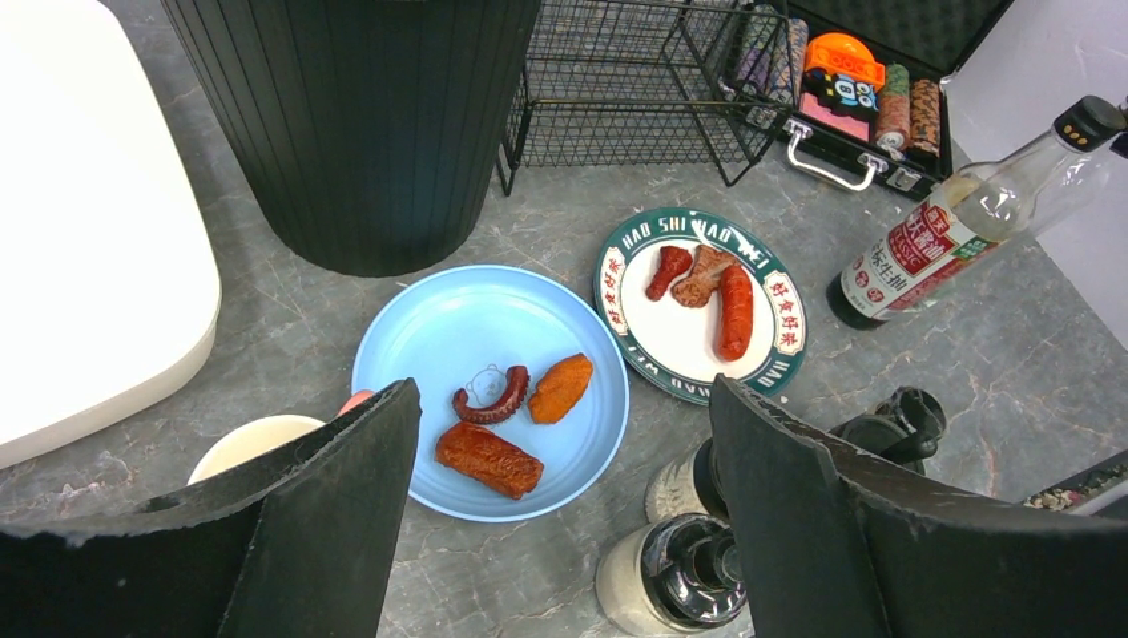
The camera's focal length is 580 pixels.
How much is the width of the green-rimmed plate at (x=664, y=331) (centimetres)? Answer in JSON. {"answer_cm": 19.8}
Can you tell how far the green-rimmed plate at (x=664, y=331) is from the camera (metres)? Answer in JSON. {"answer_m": 0.498}
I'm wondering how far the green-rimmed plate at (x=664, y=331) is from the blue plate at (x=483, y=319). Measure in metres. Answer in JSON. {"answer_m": 0.155}
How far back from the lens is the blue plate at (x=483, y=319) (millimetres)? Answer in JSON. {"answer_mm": 460}
